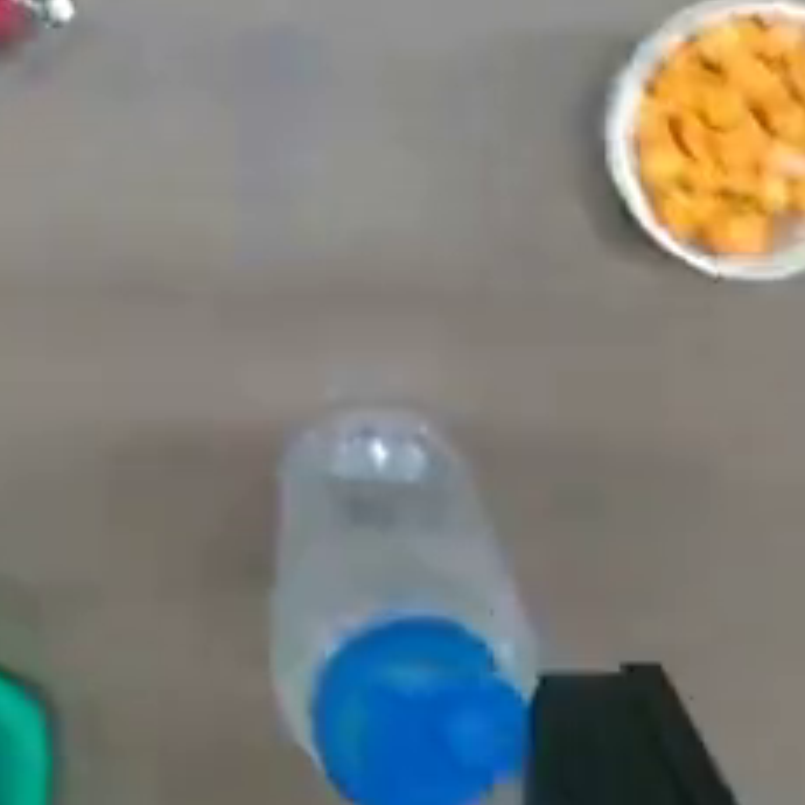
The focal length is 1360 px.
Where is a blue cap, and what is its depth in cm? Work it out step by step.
Location: (414, 708)
Endpoints: (351, 637), (475, 802)
Size in pixels = sqrt((475 - 351)**2 + (802 - 637)**2) = 206 px
Actual size ~ 6.2 cm
Distance = focal length * actual size / size in pixels = 1360 * 6.2 / 206 = 40.9 cm
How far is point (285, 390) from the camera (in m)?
0.65
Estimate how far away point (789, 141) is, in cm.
57.8
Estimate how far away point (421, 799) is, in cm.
41.0
